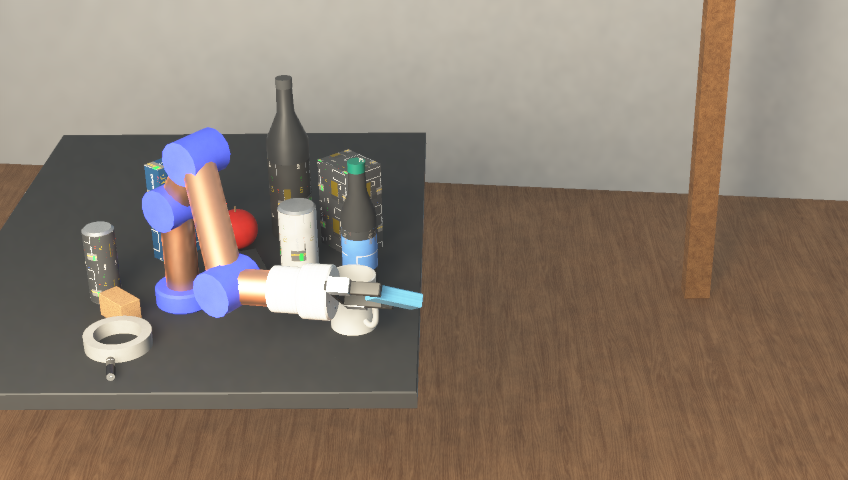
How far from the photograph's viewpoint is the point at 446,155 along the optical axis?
15.364 feet

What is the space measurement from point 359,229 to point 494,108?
236.4 cm

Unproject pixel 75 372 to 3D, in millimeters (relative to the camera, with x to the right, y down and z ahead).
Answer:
(-537, 204, 2122)

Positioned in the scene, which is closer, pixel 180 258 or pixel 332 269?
pixel 332 269

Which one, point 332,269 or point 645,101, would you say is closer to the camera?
point 332,269

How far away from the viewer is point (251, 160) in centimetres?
286.3

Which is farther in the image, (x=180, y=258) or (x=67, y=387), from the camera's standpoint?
(x=180, y=258)

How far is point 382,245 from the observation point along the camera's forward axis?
8.169 feet

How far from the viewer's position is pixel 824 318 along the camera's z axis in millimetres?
3854

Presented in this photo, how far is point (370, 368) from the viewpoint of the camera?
2.120 metres

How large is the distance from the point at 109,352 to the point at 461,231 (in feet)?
7.674

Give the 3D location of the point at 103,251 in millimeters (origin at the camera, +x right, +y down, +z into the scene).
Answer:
(-527, 19, 2267)

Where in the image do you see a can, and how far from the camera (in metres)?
(298, 232), 2.358 metres

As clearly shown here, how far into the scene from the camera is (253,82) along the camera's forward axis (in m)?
4.664

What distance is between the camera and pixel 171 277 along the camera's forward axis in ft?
7.453

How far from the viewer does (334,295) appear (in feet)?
6.675

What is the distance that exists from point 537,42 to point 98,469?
6.672 feet

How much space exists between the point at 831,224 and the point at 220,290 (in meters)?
2.850
